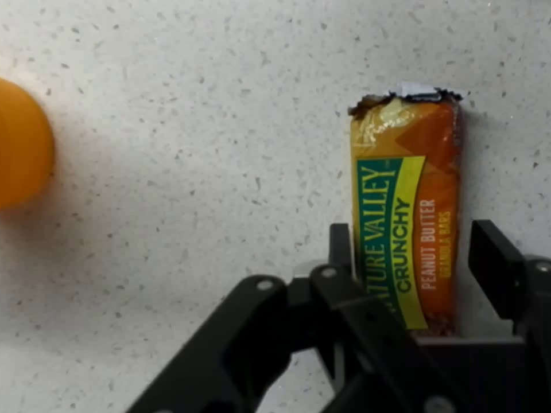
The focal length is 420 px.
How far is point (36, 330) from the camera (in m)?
0.202
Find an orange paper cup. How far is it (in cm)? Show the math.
Location: (2, 144)
Endpoints: (9, 81), (9, 207)
Apparent size = 207 − 81 = 126 px
Physical size ≈ 5.2 cm
Distance = focal length × physical size / apparent size = 420 × 5.2 / 126 = 17.3 cm
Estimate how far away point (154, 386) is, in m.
0.081
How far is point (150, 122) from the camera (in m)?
0.180
